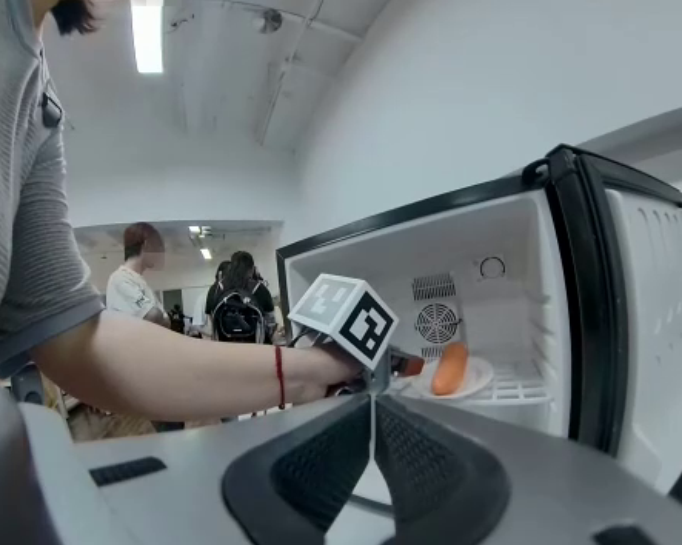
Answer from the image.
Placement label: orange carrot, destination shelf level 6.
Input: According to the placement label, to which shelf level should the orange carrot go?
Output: Shelf level 6.
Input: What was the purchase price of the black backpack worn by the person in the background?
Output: The price of the backpack cannot be determined from the photo.
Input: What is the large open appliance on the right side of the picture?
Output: It is a small refrigerator with its door open.
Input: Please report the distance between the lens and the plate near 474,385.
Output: The depth is 26.4 centimeters.
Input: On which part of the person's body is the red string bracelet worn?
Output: On the wrist.
